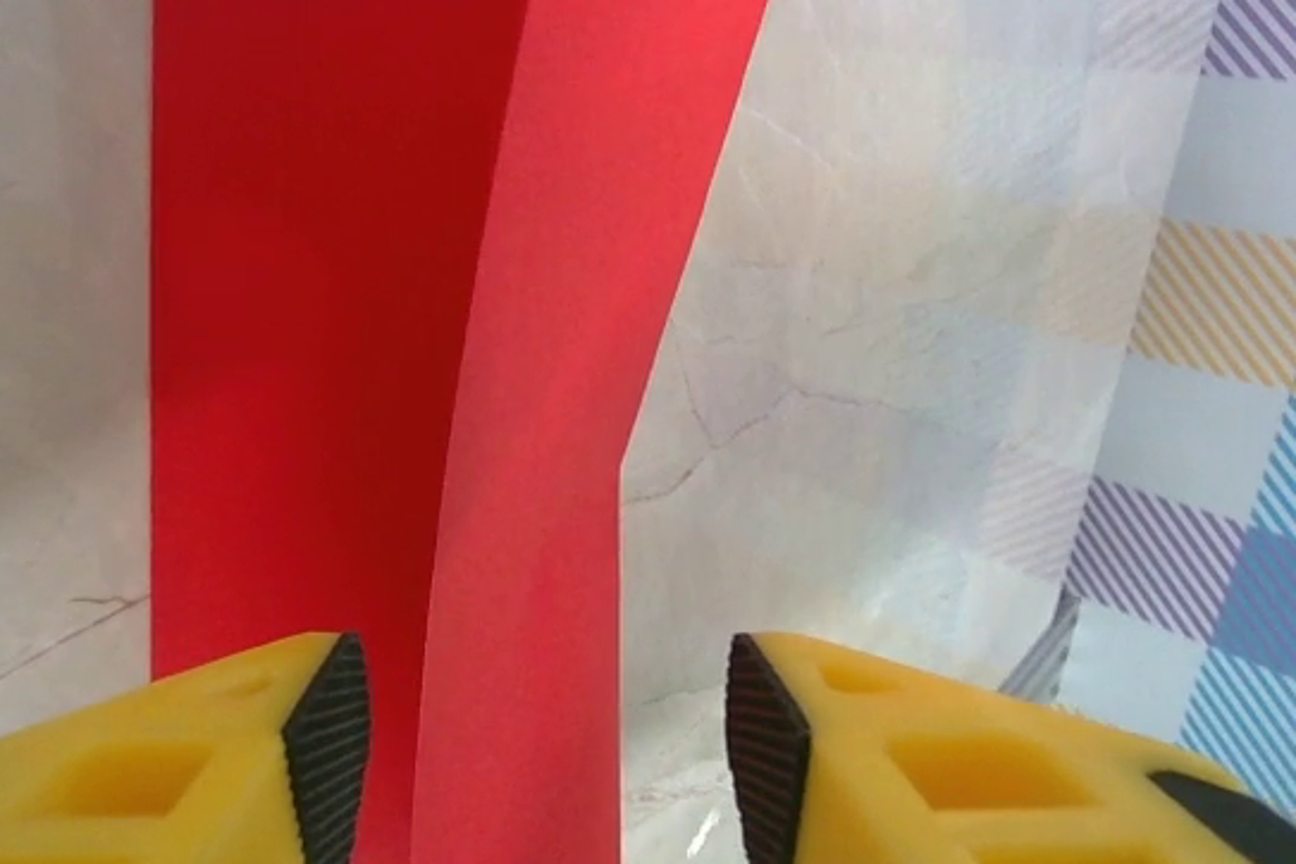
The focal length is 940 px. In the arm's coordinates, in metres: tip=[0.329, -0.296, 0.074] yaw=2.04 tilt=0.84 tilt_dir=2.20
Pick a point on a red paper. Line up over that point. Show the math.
Red paper: pixel (433, 184)
Going straight down, the gripper lands at: (254, 502)
Gap right in the picture ≈ 0.030 m
Gap up in the picture ≈ 0.040 m
Picture right, in the arm's axes = (cos(yaw), sin(yaw)) = (cos(2.04), sin(2.04)) = (-0.452, 0.892)
Picture up, in the arm's axes = (-sin(yaw), cos(yaw)) = (-0.892, -0.452)
Move = gap right * picture right + gap up * picture up = 0.030 * (-0.452, 0.892) + 0.040 * (-0.892, -0.452) = (-0.049, 0.009) m
Goal = tip + move = (0.329, -0.296) + (-0.049, 0.009) = (0.280, -0.287) m
Distance to move = sqrt((-0.049)^2 + 0.009^2) = 0.050 m
Already lined up (within 0.02 m)? 0.050 >= 0.02, so no
